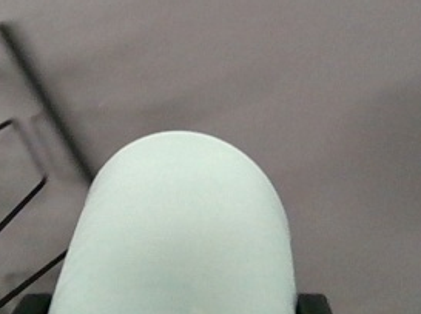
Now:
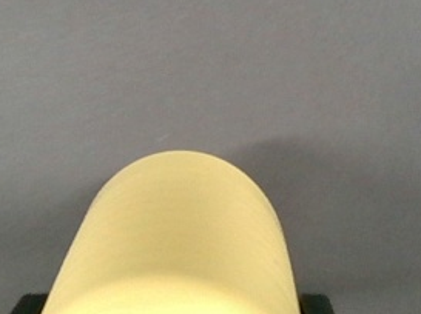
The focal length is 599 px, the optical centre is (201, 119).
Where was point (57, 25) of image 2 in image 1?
out of view
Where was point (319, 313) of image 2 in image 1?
on the gripper
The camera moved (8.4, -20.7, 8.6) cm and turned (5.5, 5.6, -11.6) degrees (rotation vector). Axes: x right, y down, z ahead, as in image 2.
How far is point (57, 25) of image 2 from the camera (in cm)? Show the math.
Same point in image 1: out of view, so can't triangulate
Depth ~ 23.4 cm
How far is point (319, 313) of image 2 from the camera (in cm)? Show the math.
Same point in image 1: it moves with the camera, so can't triangulate
Depth ~ 14.5 cm
